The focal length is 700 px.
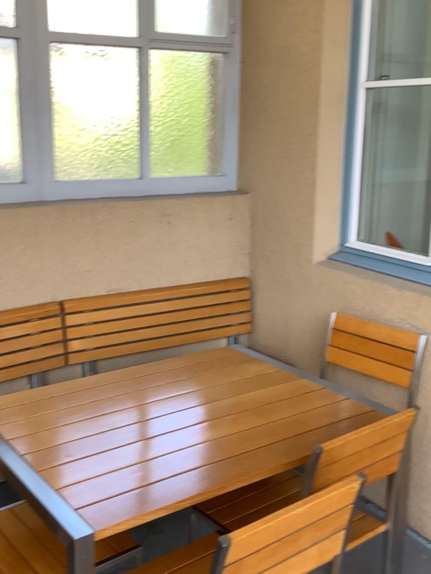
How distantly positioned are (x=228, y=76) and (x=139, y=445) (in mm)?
2312

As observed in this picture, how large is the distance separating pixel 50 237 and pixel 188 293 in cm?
80

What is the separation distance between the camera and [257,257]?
149 inches

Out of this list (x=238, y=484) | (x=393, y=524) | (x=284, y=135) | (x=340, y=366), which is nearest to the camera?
(x=238, y=484)

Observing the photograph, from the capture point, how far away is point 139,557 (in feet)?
9.27

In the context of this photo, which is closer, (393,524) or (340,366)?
(393,524)

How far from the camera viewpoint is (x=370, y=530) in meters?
2.19

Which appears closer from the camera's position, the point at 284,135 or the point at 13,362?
the point at 13,362

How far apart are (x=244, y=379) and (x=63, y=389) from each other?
65 cm

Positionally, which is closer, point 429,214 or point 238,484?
point 238,484

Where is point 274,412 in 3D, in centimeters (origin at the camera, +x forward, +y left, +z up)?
(230, -19, -40)

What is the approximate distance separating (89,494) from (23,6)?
229 centimetres

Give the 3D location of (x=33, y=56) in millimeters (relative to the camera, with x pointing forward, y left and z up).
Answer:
(3149, 834, 1058)

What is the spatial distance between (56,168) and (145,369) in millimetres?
1226

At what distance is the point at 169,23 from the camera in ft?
11.3

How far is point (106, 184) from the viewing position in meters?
3.44

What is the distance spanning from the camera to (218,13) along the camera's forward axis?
360 cm

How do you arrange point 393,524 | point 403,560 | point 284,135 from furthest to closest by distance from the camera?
point 284,135 → point 403,560 → point 393,524

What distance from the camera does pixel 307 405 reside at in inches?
92.9

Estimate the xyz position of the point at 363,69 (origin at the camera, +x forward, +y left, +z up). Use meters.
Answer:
(3.26, -0.69, 1.02)

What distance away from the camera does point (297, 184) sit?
11.3ft

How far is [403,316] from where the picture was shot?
2927 millimetres

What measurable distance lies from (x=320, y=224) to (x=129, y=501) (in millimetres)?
1956
